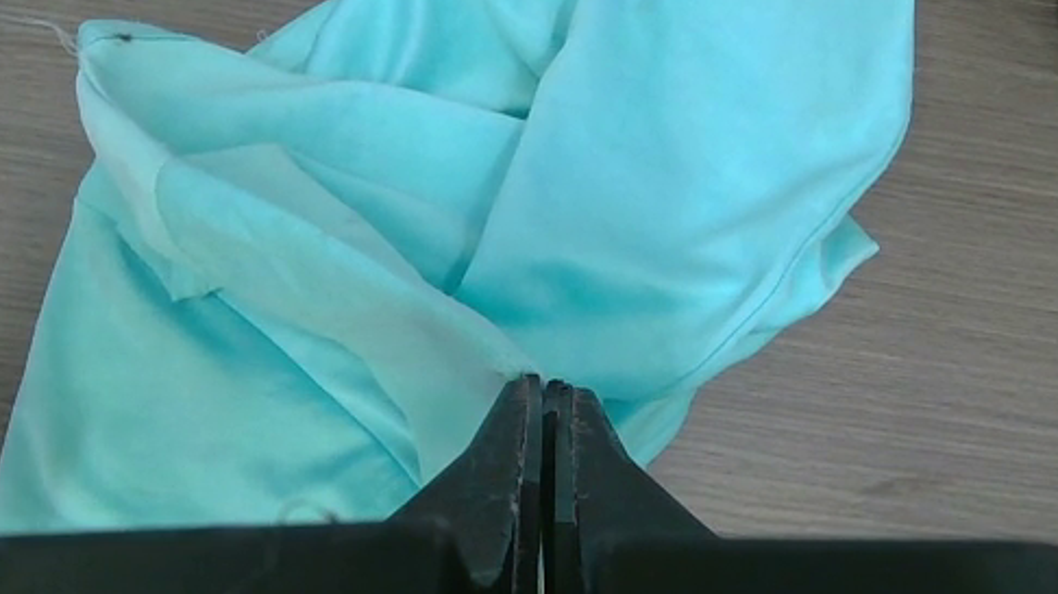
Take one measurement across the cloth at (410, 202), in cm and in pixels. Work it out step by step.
Physical size ~ 32.2 cm
Edges: (52, 279), (908, 97)
Size in the image = sqrt((908 - 52)**2 + (279 - 97)**2) = 875 px
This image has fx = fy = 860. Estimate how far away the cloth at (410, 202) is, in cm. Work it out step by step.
Distance from the camera = focal length * physical size / size in the image = 860 * 32.2 / 875 = 31.6 cm
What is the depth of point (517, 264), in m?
0.293
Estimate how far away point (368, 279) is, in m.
0.215
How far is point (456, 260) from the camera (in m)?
0.309
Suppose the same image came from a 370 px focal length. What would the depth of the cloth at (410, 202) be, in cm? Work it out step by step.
Distance from the camera = focal length * physical size / size in the image = 370 * 32.2 / 875 = 13.6 cm
